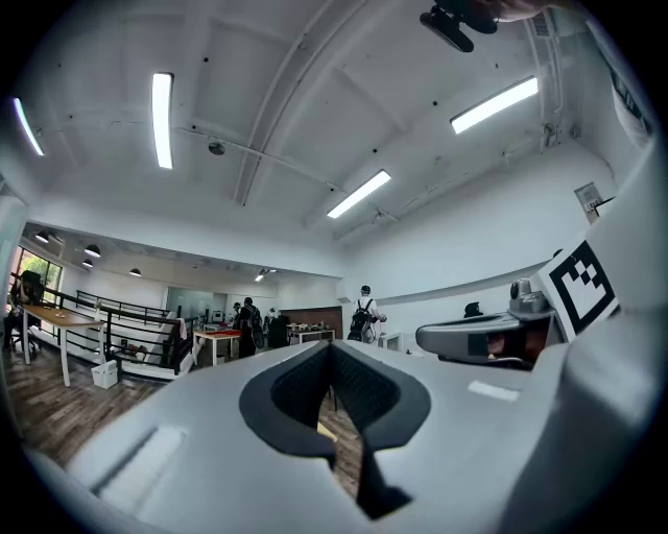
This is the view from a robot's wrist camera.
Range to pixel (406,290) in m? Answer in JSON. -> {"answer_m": 3.02}
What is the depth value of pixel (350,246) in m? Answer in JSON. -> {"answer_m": 4.47}
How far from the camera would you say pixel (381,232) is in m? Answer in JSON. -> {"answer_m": 3.73}
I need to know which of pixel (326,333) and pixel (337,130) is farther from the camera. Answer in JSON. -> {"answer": "pixel (326,333)"}
